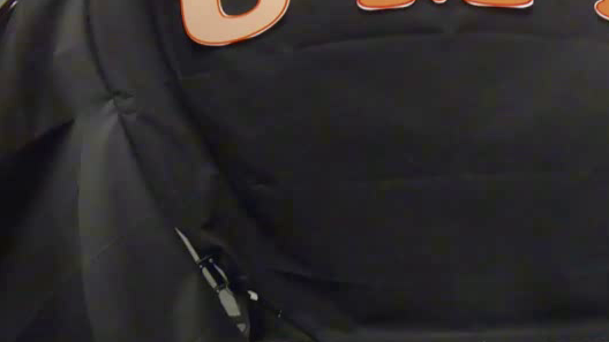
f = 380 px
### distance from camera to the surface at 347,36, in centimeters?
Roughly 75.9 cm.

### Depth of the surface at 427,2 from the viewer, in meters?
Roughly 0.691 m.

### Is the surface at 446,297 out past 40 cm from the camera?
Yes.

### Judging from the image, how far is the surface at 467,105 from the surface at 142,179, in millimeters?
Roughly 798 mm.

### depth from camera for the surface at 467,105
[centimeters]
Roughly 72.7 cm.

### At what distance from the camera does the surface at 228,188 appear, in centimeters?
Roughly 96.1 cm.

